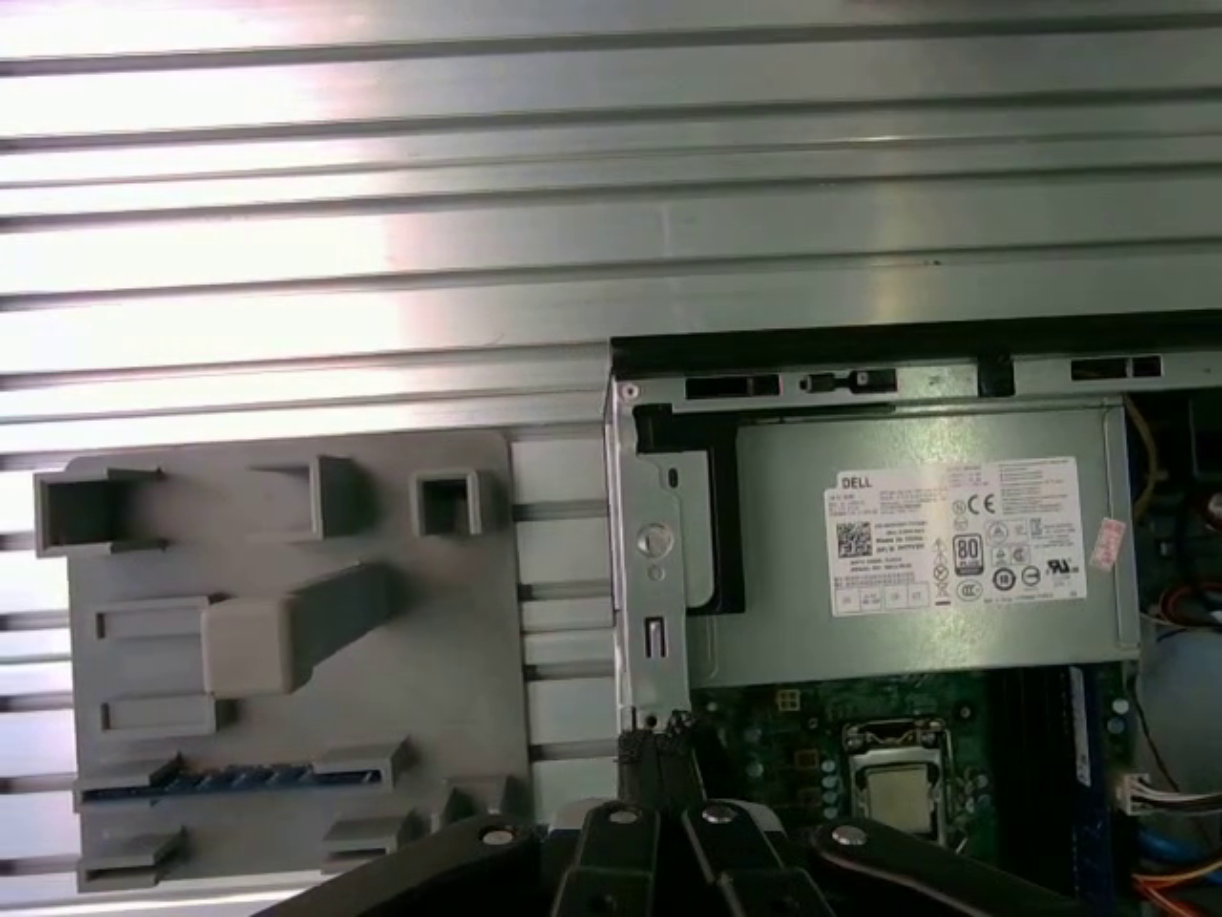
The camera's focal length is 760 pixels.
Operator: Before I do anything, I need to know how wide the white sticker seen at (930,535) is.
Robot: 0.042 meters
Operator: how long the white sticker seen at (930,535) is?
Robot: 0.077 meters
